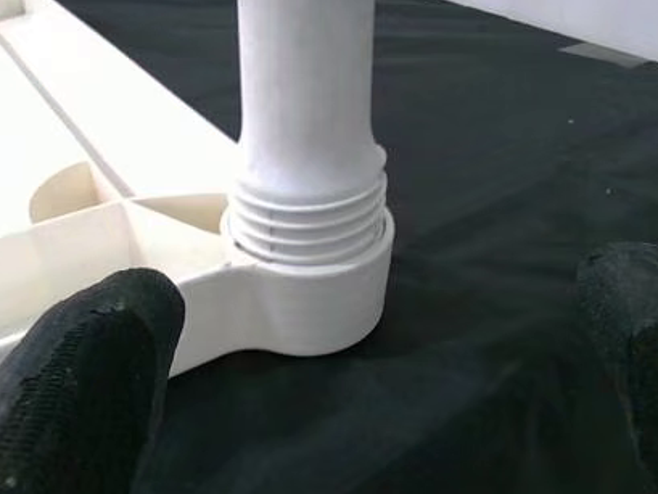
Q: Please report the distance between the lens and the surface at [234, 349]. No need to be exact.
A: 0.20 m.
Q: Please report the distance between the lens and the surface at [549, 372]. No need to be exact.
A: 0.21 m.
Q: Please report the distance between the lens and the surface at [209, 245]. No need to be exact.
A: 0.21 m.
Q: Please report the distance between the lens and the surface at [251, 374]. No need to be exact.
A: 0.20 m.
Q: Please report the distance between the lens and the surface at [641, 449]. No need to be exact.
A: 0.08 m.
Q: Please report the distance between the lens and the surface at [449, 414]. No need to be exact.
A: 0.19 m.
